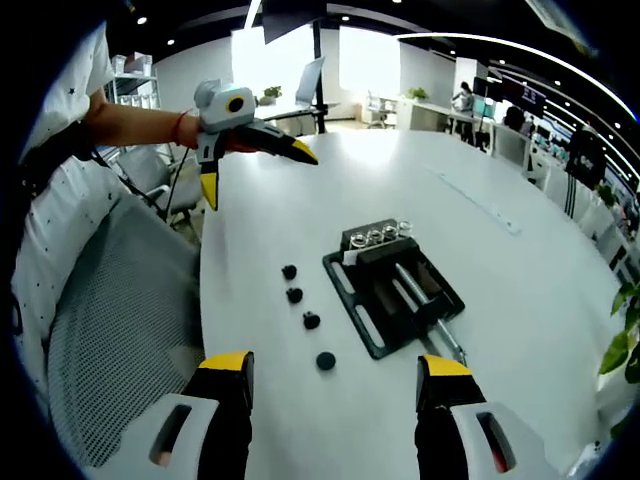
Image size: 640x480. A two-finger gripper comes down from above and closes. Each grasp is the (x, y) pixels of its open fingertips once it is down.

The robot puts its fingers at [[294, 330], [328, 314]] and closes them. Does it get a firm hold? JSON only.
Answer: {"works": true}

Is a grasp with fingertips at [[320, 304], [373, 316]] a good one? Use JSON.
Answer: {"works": false, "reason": "misses"}

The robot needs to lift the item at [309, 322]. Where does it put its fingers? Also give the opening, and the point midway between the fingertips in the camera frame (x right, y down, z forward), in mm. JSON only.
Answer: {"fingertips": [[291, 332], [328, 309]], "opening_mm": 49, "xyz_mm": [-22, 72, 222]}

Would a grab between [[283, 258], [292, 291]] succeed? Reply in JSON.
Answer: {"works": false, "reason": "blocked"}

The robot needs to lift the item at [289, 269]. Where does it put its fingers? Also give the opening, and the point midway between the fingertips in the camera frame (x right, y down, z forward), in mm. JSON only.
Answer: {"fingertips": [[286, 284], [290, 263]], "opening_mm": 35, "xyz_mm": [-53, 24, 267]}

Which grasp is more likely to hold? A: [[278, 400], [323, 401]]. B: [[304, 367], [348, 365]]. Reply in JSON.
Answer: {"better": "B", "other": "misses"}

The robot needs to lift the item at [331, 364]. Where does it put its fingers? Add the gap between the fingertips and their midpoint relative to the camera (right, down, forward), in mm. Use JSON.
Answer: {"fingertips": [[306, 362], [345, 362]], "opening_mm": 38, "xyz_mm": [-4, 106, 190]}

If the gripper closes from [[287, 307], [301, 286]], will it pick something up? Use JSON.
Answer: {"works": true}

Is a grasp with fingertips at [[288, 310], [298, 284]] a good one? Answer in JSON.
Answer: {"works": true}

